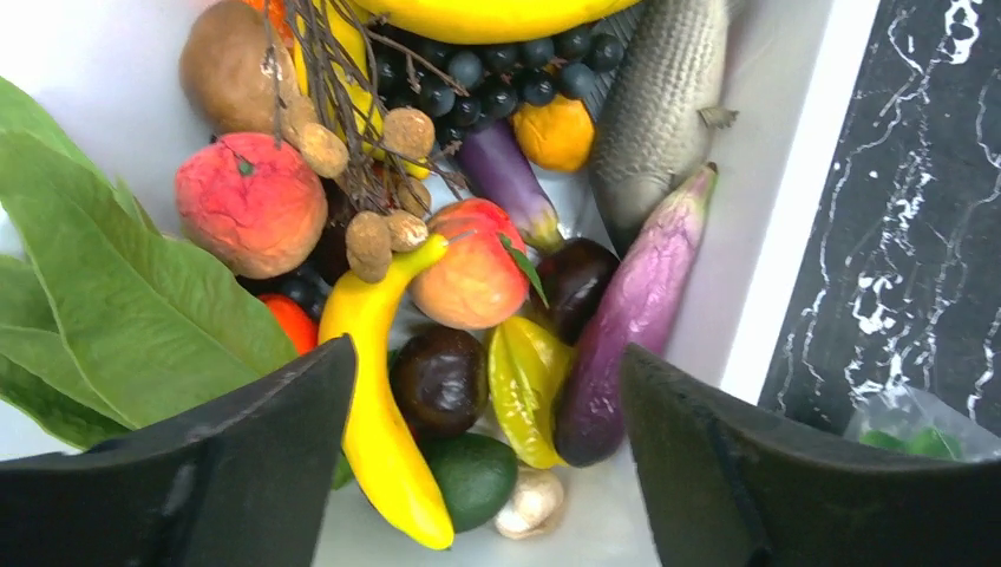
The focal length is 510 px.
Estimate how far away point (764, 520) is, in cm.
7.0
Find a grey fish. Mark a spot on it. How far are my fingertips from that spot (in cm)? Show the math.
Where the fingertips would meet: pixel (484, 353), depth: about 14.9 cm
Grey fish: pixel (661, 117), depth: about 25.8 cm
Forward = object depth - fingertip depth = 25.8 - 14.9 = 10.9 cm
Right of the fingertips: about 8.8 cm
Down from the fingertips: about -10.6 cm
Total distance = sqrt(forward^2 + right^2 + down^2) = sqrt(10.9^2 + 8.8^2 + (-10.6)^2) = 17.6 cm
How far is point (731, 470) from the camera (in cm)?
7.9
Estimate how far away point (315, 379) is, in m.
0.119
